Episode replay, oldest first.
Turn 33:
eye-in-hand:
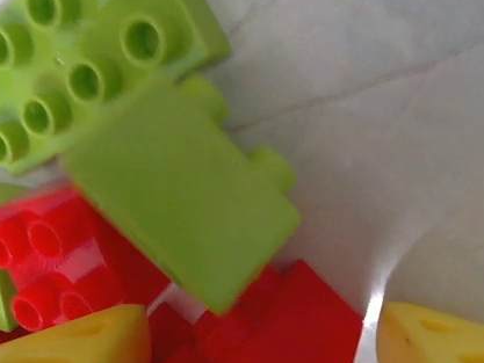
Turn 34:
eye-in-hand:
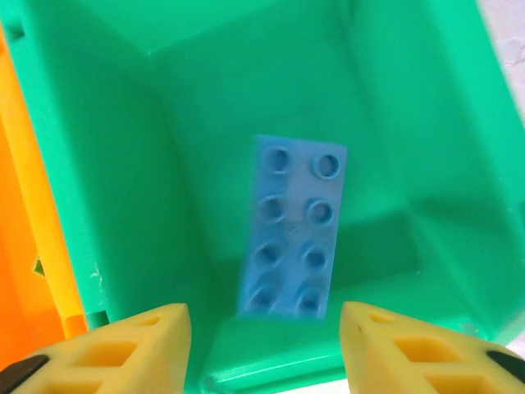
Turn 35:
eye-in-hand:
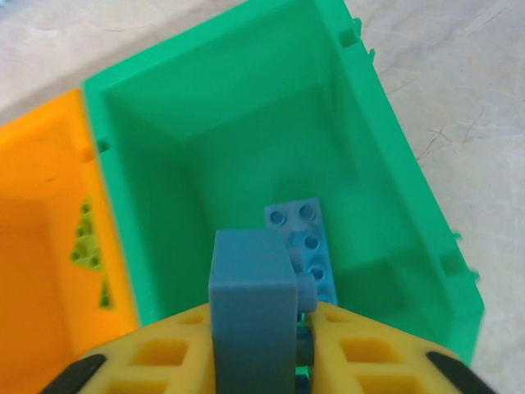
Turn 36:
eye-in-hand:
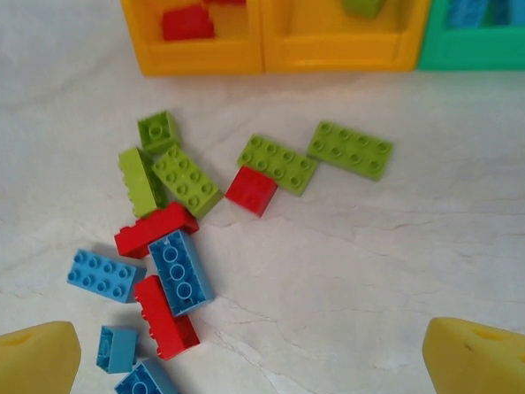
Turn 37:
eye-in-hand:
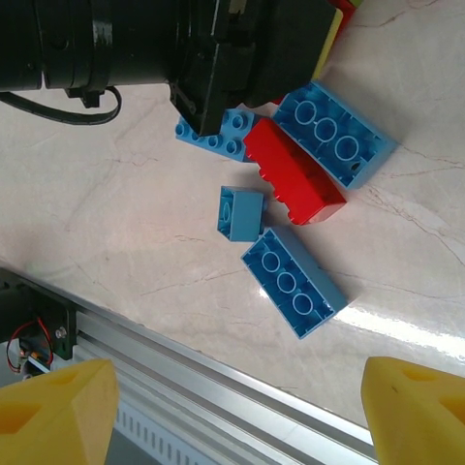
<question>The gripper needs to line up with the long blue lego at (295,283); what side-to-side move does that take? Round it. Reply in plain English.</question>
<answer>0.04 meters right, approximately.</answer>
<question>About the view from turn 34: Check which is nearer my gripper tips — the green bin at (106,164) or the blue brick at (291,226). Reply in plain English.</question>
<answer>Nearer: the blue brick</answer>
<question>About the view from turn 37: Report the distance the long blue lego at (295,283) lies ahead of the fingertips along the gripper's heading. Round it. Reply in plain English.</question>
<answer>Close to 0.12 meters.</answer>
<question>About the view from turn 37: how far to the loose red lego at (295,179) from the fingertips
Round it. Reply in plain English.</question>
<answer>That's about 0.14 meters.</answer>
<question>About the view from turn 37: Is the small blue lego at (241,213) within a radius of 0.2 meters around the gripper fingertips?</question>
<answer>Yes.</answer>
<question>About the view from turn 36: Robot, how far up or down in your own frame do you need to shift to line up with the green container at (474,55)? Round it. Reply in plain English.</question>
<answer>Nudge it 0.06 meters up.</answer>
